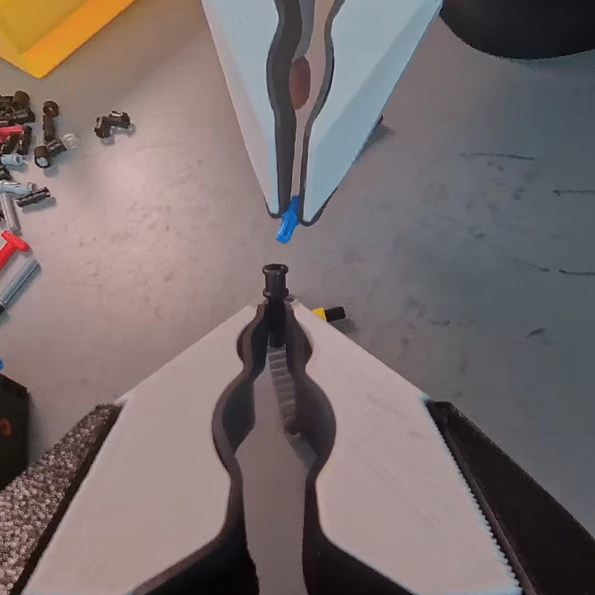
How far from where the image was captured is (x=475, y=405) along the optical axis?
0.557 feet

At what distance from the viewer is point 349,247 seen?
0.693 feet

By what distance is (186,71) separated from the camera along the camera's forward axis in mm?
284

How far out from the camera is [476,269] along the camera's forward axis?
197mm

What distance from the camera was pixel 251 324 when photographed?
12.3cm

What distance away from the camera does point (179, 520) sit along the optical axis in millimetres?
70

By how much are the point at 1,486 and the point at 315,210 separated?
139mm

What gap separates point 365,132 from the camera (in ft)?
0.483

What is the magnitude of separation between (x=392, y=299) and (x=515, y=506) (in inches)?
4.94

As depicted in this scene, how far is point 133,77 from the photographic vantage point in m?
0.289

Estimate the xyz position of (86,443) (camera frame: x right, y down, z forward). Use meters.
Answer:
(-0.036, 0.025, 0.084)

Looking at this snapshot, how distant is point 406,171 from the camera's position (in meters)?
0.227

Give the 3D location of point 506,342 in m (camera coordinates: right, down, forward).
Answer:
(0.073, 0.017, 0.180)

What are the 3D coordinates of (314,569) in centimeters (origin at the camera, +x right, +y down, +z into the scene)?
(0.3, 4.2, 7.3)
